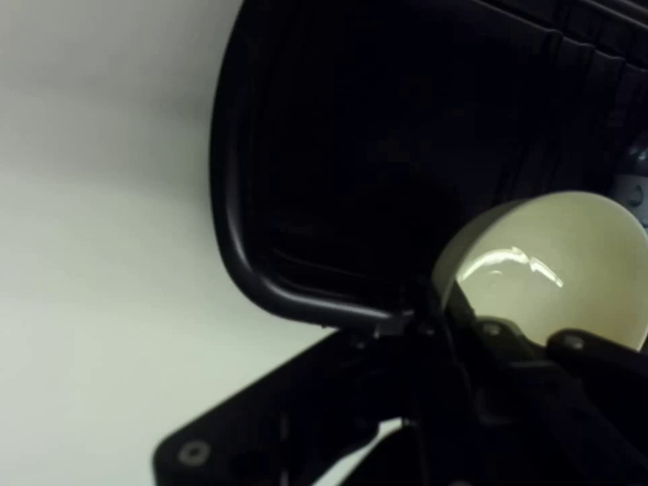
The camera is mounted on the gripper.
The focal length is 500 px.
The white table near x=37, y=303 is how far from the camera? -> 7.5 inches
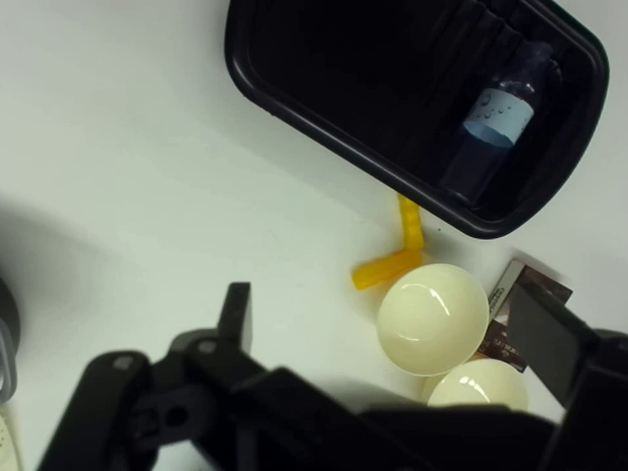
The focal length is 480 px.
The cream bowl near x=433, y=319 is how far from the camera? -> 14.2 inches
